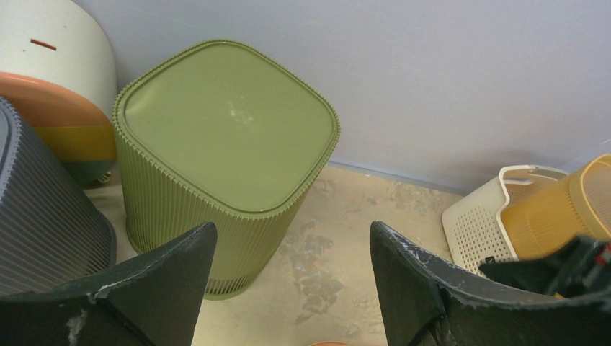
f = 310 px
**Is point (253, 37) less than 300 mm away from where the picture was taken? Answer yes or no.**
no

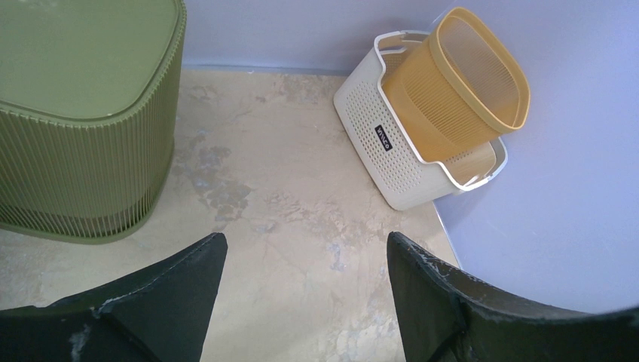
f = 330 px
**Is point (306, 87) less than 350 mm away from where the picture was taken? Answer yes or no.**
no

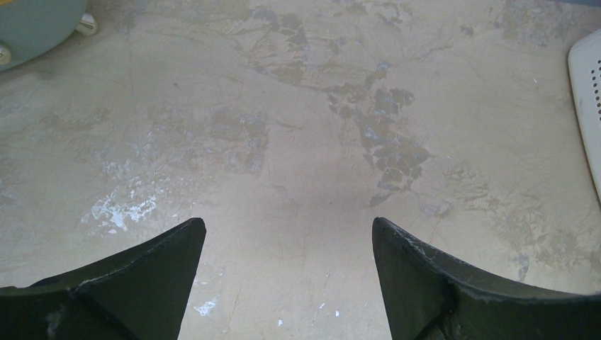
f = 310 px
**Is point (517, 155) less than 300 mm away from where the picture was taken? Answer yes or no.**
no

